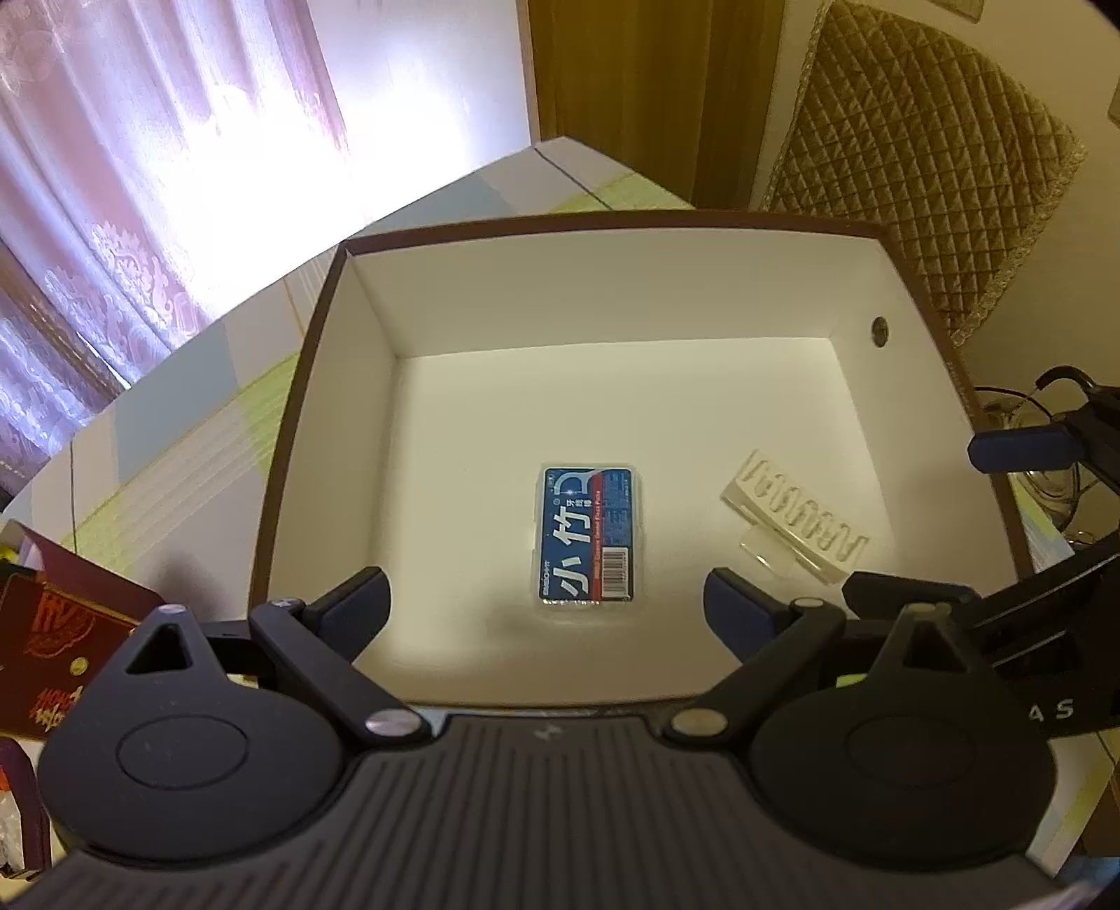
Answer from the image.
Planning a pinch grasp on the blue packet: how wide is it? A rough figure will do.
5 cm
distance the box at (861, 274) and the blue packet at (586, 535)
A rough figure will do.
25 cm
